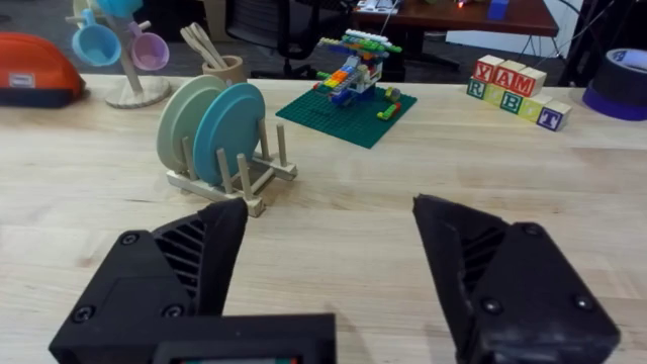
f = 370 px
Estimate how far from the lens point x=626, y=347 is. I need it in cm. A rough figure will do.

about 29 cm

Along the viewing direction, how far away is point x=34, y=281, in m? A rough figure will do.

about 0.33 m

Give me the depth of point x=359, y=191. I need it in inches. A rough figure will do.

about 17 in

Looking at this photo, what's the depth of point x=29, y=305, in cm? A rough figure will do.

about 31 cm

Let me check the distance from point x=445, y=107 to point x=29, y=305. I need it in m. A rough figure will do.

about 0.55 m

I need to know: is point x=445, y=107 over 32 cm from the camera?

yes

